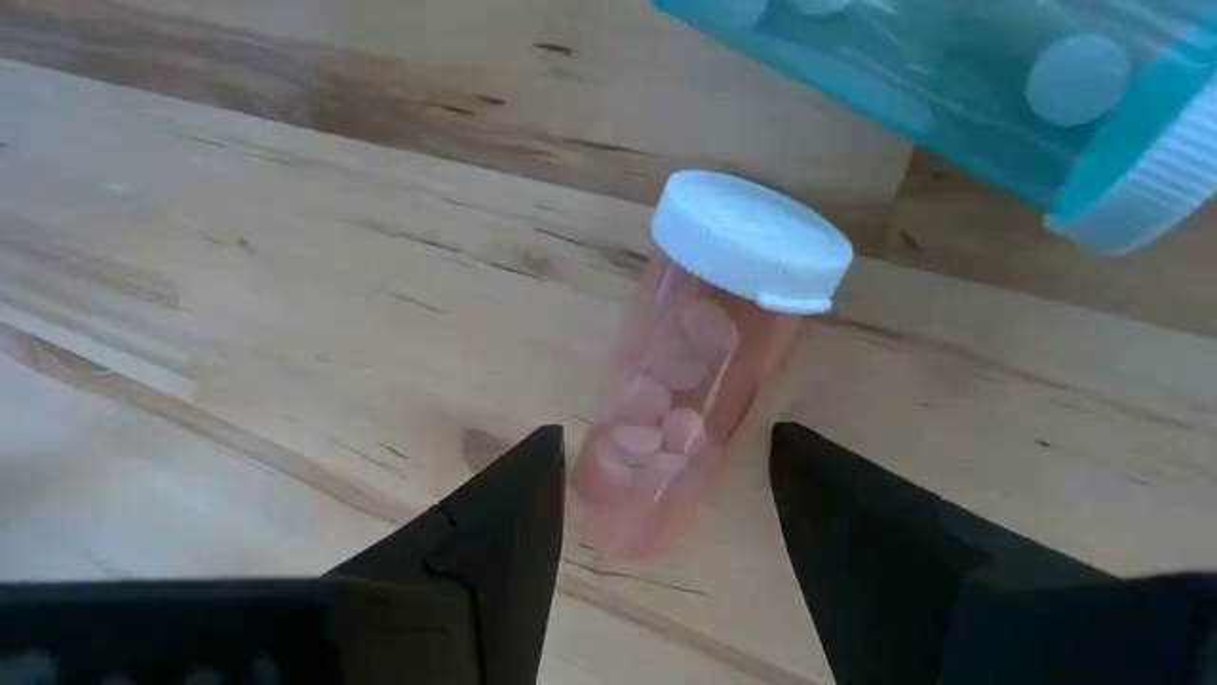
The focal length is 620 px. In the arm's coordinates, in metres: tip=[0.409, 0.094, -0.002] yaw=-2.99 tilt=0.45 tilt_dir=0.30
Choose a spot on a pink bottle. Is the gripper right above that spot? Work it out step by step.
Pink bottle: at (746, 273)
Spot straight below the gripper: (688, 434)
Offset right in the picture ≈ 0.013 m
Offset up in the picture ≈ 0.038 m
Picture right, in the arm's axes = (cos(yaw), sin(yaw)) = (cos(-2.99), sin(-2.99)) = (-0.989, -0.151)
Picture up, in the arm's axes = (-sin(yaw), cos(yaw)) = (0.151, -0.989)
Move = offset right * picture right + offset up * picture up = 0.013 * (-0.989, -0.151) + 0.038 * (0.151, -0.989) = (-0.007, -0.040) m
Target = tip + move = (0.409, 0.094) + (-0.007, -0.040) = (0.402, 0.054) m
Length of the move = sqrt((-0.007)^2 + (-0.040)^2) = 0.041 m
Lined up (within 0.02 m)? 0.041 >= 0.02, so no
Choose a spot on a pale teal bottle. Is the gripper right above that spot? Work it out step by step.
Pale teal bottle: at (1054, 92)
Spot straight below the gripper: (688, 434)
Offset right in the picture ≈ 0.041 m
Offset up in the picture ≈ 0.059 m
Picture right, in the arm's axes = (cos(yaw), sin(yaw)) = (cos(-2.99), sin(-2.99)) = (-0.989, -0.151)
Picture up, in the arm's axes = (-sin(yaw), cos(yaw)) = (0.151, -0.989)
Move = offset right * picture right + offset up * picture up = 0.041 * (-0.989, -0.151) + 0.059 * (0.151, -0.989) = (-0.032, -0.065) m
Target = tip + move = (0.409, 0.094) + (-0.032, -0.065) = (0.377, 0.029) m
Length of the move = sqrt((-0.032)^2 + (-0.065)^2) = 0.072 m
Lined up (within 0.02 m)? 0.072 >= 0.02, so no
